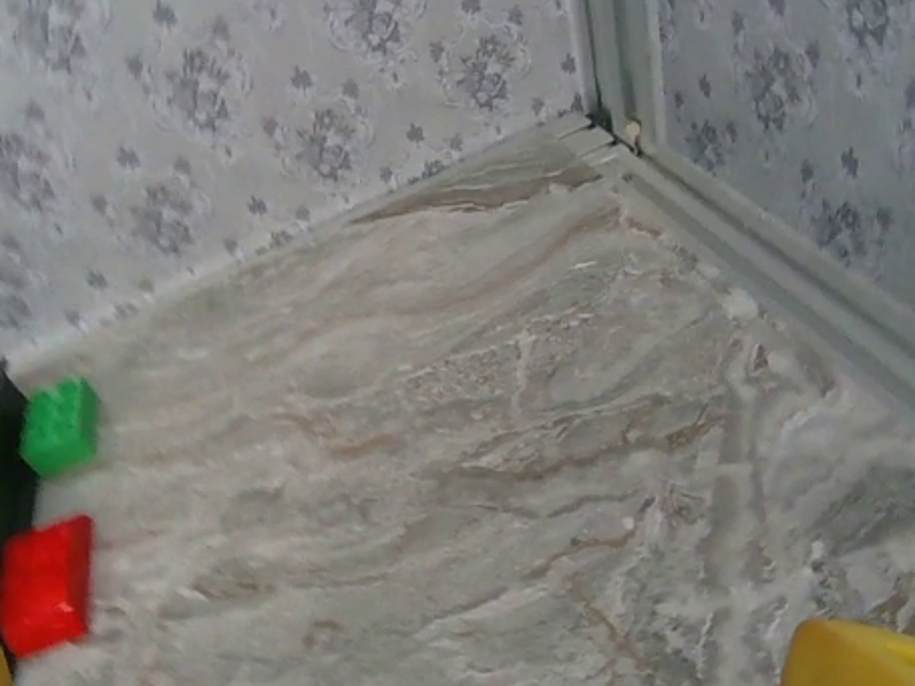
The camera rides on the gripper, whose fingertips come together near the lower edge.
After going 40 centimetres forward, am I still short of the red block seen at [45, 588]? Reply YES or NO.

NO.

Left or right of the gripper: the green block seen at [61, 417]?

Left.

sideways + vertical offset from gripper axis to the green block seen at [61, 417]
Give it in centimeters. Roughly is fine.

Left by 17 centimetres; down by 13 centimetres.

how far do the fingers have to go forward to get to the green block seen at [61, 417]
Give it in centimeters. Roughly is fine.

Roughly 30 centimetres.

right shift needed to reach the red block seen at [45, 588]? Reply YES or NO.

NO.

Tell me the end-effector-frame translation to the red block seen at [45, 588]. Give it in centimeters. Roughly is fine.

Left by 15 centimetres; down by 16 centimetres; forward by 19 centimetres.

